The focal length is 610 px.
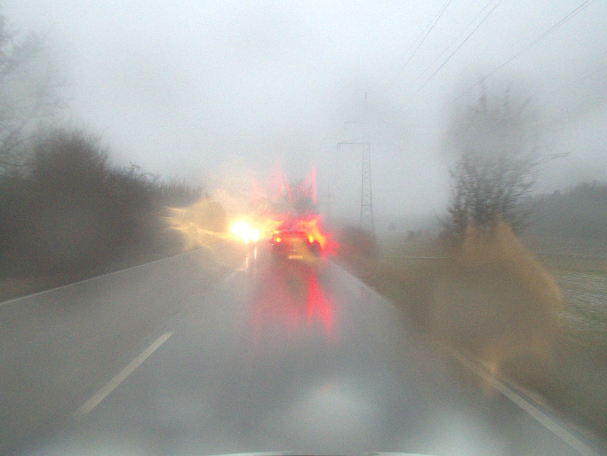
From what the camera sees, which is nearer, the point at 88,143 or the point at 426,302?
the point at 426,302

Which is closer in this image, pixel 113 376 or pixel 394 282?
pixel 113 376

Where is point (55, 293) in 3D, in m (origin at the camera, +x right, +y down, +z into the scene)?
(-5.84, 1.46, 14.41)

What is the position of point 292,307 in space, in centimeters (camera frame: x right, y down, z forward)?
(-37, 259, 2079)

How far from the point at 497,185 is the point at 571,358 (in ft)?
47.6

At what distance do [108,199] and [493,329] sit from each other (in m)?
33.0

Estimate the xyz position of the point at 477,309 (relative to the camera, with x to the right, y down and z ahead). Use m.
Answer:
(2.69, 1.19, 9.53)

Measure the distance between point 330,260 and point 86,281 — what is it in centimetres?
796

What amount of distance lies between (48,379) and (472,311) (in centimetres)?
621

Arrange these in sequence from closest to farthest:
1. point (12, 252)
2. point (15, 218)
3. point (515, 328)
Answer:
point (515, 328) < point (12, 252) < point (15, 218)

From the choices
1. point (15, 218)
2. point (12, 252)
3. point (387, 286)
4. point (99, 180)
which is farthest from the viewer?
point (99, 180)

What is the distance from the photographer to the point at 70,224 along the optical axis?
29.9 meters

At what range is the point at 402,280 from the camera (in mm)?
16282

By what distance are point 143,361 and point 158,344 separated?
36.6 inches

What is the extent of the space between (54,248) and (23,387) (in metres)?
22.9

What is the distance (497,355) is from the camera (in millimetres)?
7456

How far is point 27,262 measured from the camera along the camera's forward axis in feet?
75.7

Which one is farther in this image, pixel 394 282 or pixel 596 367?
pixel 394 282

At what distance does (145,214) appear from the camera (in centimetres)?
4414

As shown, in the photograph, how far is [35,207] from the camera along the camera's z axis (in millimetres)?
27131

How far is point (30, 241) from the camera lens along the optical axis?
2448cm

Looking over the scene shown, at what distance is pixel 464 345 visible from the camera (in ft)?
26.3

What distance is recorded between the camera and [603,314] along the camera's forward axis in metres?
34.8
